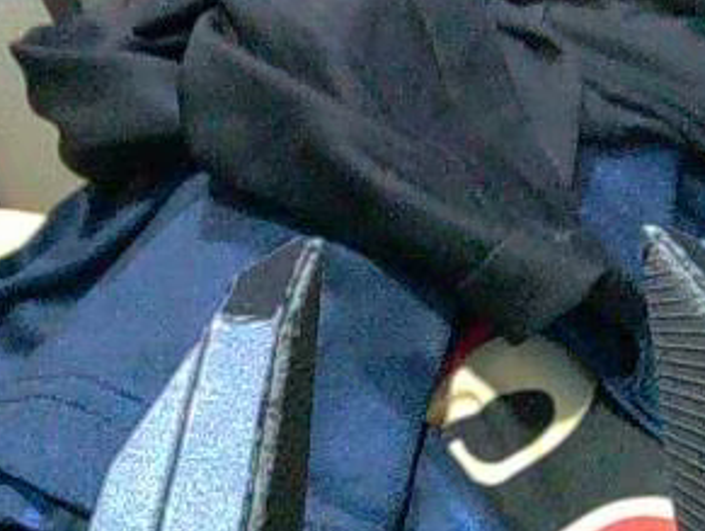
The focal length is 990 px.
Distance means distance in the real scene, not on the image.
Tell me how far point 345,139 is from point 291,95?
0.017 metres

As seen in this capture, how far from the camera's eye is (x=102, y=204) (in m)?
0.294

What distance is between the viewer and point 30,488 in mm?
193

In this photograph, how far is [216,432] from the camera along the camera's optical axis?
8.1cm

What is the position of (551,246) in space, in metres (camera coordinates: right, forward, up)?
(0.040, 0.198, 0.004)

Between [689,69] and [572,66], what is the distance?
0.137ft

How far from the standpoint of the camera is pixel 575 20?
28.2 cm

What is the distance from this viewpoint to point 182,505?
0.076 m

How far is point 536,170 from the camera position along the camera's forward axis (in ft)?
0.728

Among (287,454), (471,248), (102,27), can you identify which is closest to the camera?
(287,454)

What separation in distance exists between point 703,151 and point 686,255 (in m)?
0.167

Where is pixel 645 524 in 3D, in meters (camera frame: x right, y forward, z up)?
(0.061, 0.215, -0.054)

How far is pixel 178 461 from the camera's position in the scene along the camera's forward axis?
0.079m

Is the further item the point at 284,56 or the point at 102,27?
the point at 102,27

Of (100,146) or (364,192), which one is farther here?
(100,146)

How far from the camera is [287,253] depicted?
0.348 ft

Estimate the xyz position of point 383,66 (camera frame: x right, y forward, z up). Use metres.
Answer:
(0.007, 0.225, 0.046)

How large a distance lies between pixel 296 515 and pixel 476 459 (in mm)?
136

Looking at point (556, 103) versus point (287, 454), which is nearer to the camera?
point (287, 454)

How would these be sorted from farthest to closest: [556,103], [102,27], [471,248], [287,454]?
[102,27]
[556,103]
[471,248]
[287,454]

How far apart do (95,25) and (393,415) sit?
6.27 inches

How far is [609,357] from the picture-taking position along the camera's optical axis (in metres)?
0.229

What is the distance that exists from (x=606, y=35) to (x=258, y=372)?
219 millimetres
